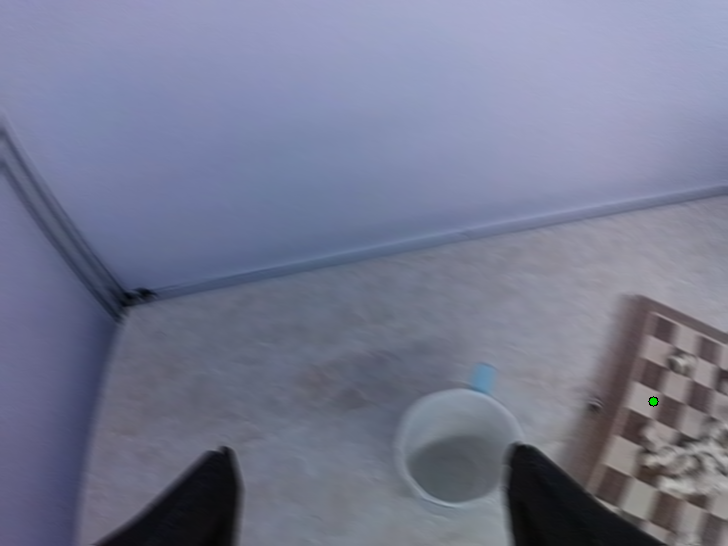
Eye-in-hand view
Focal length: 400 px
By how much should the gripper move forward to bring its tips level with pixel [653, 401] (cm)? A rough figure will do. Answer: 15 centimetres
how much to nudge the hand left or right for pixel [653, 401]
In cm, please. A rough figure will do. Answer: right: 27 centimetres
